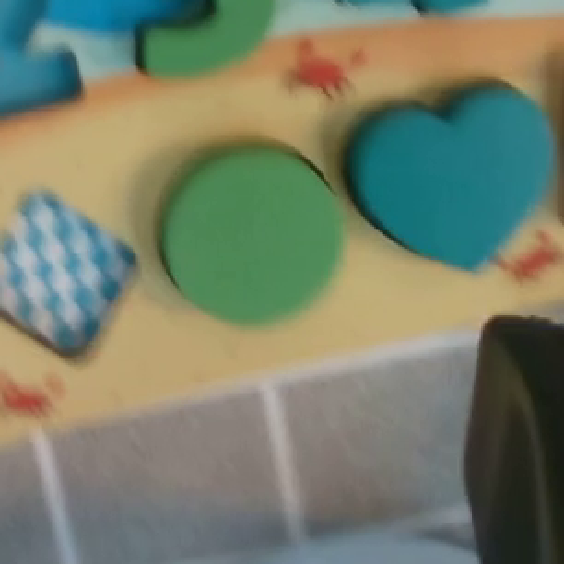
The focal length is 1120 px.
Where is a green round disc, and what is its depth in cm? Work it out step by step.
Location: (255, 233)
Edges: (159, 234), (341, 234)
Apparent size = 341 - 159 = 182 px
Real size ≈ 3.4 cm
Depth = focal length · real size / apparent size = 1120 · 3.4 / 182 = 20.9 cm
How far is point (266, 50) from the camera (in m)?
0.205
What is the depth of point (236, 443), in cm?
22.6
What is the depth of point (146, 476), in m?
0.227
